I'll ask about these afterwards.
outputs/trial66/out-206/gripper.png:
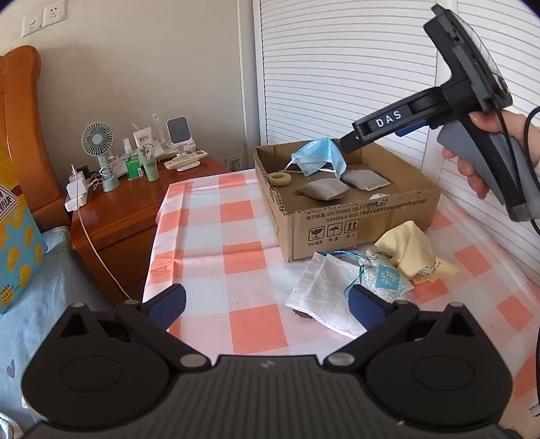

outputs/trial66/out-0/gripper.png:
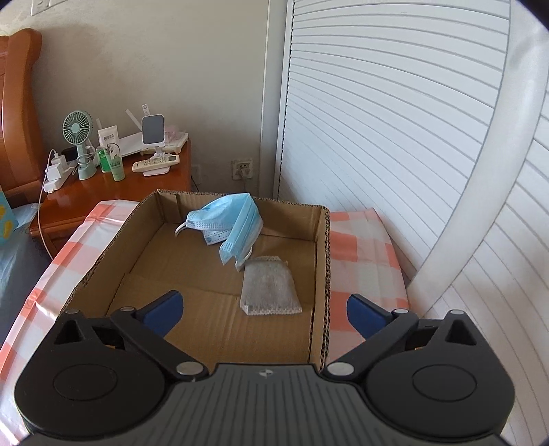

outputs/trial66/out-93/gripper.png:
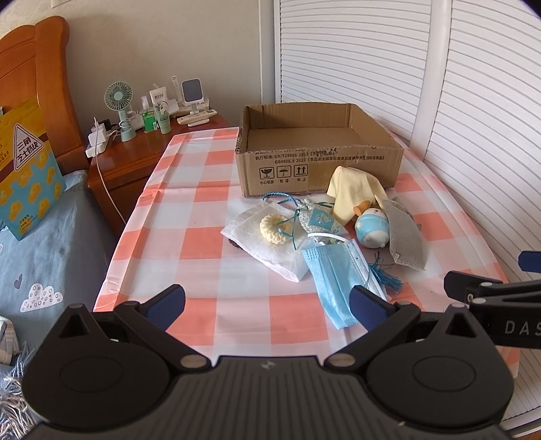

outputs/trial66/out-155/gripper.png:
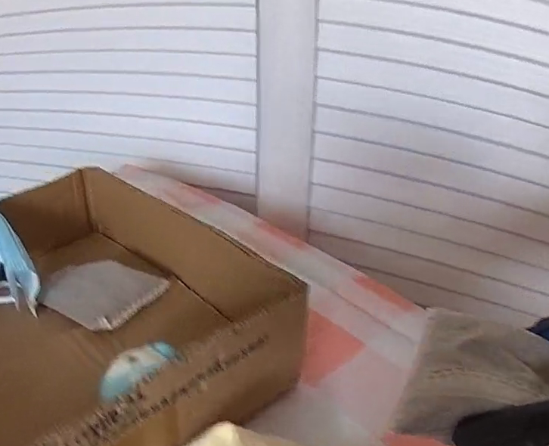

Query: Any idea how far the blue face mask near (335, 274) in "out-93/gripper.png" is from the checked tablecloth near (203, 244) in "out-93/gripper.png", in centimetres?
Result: Just about 17.4 centimetres.
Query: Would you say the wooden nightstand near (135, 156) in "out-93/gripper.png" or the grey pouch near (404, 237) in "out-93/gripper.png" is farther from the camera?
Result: Probably the wooden nightstand.
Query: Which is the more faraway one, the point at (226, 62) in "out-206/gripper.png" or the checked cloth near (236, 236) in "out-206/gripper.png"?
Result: That would be the point at (226, 62) in "out-206/gripper.png".
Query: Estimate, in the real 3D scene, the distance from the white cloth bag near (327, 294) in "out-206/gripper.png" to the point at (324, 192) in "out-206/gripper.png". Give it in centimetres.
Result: Best guess: 17.2 centimetres.
